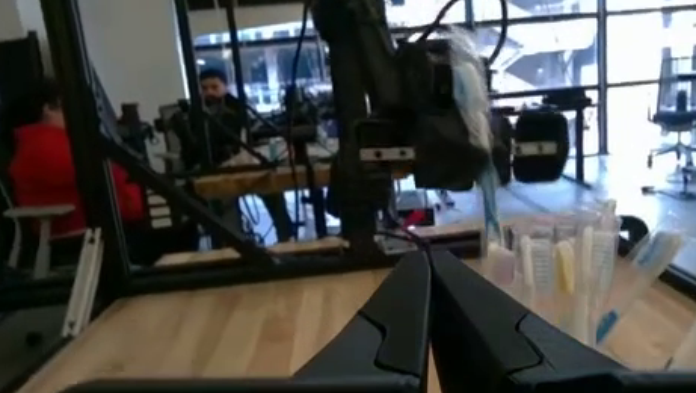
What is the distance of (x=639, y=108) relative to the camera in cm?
439.9

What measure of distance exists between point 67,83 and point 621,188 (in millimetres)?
4042

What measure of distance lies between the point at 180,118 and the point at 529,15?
11.522 ft

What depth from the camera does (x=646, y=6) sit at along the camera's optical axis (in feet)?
14.095

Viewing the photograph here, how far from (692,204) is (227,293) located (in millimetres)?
3569

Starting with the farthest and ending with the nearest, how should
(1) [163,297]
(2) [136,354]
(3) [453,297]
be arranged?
(1) [163,297]
(2) [136,354]
(3) [453,297]

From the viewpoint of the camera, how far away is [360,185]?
71.0 centimetres

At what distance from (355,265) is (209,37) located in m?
3.449

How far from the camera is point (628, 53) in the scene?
4.359 m

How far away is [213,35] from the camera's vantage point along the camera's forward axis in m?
3.746

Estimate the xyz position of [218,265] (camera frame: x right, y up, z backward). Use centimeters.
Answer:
(-19.5, -10.4, -76.2)

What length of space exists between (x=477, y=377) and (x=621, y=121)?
5128 millimetres

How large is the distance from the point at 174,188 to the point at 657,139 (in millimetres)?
4619

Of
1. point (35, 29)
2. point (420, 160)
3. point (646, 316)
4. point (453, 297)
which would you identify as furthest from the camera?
point (35, 29)

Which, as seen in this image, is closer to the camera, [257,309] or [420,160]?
[420,160]

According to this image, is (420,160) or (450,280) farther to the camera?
(420,160)

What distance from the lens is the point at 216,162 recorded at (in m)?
1.969

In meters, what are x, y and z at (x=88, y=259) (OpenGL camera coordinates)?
(-0.345, -0.084, -0.683)

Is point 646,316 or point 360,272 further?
point 360,272

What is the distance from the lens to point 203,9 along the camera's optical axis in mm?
3729

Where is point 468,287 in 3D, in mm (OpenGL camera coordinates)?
(21, -16, -83)

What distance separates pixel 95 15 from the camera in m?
3.659

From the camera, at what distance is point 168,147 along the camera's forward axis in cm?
208.3
